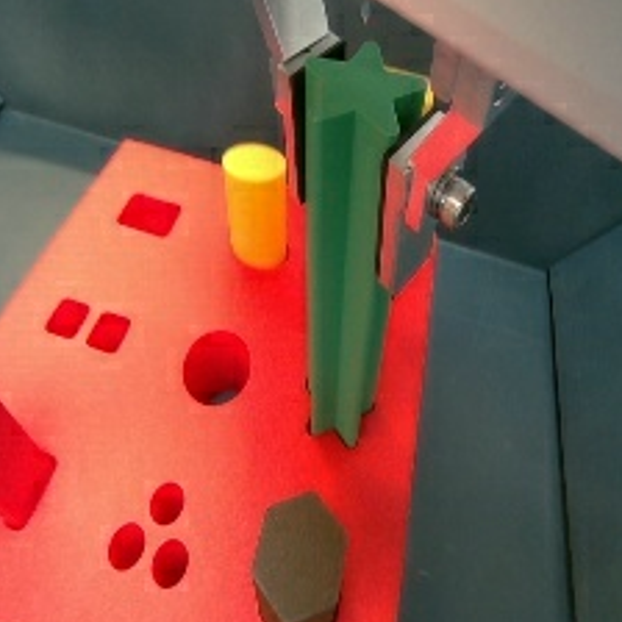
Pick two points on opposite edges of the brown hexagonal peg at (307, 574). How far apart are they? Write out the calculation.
Physical span ≈ 2.9 cm
Edges: (254, 574), (342, 574)
Span in pixels = 342 - 254 = 88 px
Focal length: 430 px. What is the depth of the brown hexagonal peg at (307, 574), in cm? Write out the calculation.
Depth = focal length · physical span / span in pixels = 430 · 2.9 / 88 = 14.2 cm
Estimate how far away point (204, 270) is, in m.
0.26
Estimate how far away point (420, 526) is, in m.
0.25
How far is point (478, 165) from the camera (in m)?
0.33
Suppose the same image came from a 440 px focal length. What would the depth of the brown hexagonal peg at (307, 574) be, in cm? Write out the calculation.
Depth = focal length · physical span / span in pixels = 440 · 2.9 / 88 = 14.5 cm
